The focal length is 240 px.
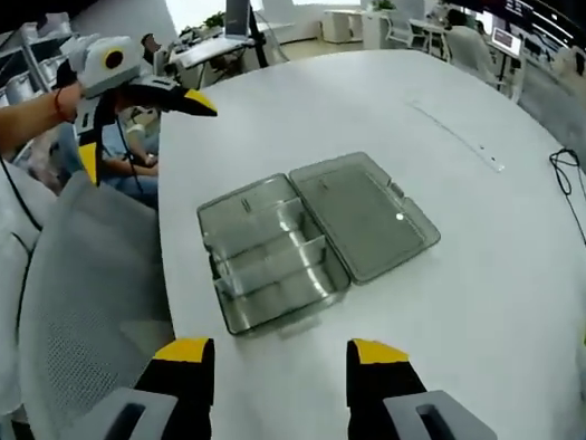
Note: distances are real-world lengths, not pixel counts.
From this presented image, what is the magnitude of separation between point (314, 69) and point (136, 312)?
0.76 meters

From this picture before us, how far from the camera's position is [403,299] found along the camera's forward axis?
21.5cm

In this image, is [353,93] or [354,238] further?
[353,93]

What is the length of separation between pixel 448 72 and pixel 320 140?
75.8cm

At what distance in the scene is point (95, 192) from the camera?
9.48 inches

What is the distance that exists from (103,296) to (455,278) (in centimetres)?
40.3

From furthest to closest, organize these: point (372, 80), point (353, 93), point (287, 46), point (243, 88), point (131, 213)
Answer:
1. point (287, 46)
2. point (243, 88)
3. point (372, 80)
4. point (353, 93)
5. point (131, 213)

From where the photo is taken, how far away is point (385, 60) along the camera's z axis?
0.68 meters

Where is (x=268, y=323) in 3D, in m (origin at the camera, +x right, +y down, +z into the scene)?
(-0.019, 0.082, 0.176)

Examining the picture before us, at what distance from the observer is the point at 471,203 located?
273 millimetres

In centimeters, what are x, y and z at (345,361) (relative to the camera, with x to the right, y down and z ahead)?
(5.1, 13.0, 18.8)

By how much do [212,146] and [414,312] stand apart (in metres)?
0.42

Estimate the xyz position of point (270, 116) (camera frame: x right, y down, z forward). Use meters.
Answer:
(-0.044, -0.217, 0.460)

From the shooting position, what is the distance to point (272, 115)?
463mm

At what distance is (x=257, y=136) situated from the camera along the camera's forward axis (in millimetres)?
418

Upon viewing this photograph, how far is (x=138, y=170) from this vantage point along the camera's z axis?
88.1cm

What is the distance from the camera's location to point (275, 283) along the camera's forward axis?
24.3 centimetres

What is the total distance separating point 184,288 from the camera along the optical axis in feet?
0.82

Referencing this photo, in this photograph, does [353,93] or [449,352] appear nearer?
[449,352]

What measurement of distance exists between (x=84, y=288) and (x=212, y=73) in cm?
342.4

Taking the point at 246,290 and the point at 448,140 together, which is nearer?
the point at 246,290

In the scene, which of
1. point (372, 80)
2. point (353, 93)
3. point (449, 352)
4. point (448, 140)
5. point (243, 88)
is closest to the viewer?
point (449, 352)

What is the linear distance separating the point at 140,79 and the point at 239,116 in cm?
28.8
